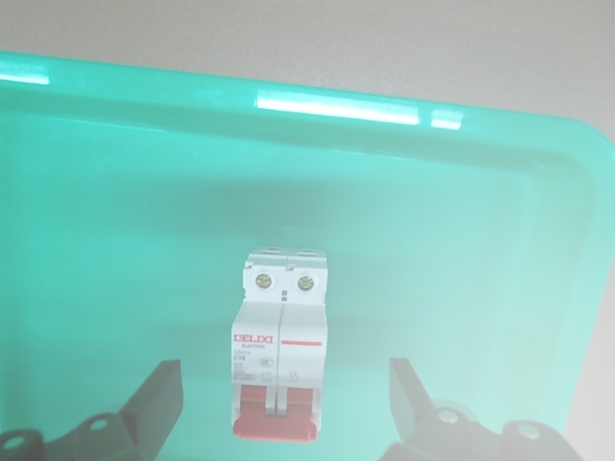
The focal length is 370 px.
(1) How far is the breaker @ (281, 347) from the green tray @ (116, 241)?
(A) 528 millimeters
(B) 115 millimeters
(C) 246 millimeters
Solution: B
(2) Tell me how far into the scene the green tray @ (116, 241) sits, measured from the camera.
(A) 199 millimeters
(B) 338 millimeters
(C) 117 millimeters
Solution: A
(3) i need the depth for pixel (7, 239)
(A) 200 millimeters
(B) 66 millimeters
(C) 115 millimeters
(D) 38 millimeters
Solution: A
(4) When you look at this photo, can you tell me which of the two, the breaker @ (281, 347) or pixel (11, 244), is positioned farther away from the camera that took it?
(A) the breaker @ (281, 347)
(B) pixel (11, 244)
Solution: B
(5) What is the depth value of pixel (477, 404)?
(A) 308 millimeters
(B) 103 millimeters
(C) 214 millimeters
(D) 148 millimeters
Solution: C
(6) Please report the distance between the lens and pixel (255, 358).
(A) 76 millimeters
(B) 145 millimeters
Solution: B
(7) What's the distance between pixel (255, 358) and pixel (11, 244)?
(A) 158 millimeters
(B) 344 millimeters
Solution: A
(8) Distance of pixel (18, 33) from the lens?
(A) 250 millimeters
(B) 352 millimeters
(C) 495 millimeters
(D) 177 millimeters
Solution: D
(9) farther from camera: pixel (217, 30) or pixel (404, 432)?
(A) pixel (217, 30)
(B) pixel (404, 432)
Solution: A
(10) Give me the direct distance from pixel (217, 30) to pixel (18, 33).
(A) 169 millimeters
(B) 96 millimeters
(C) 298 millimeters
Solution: B
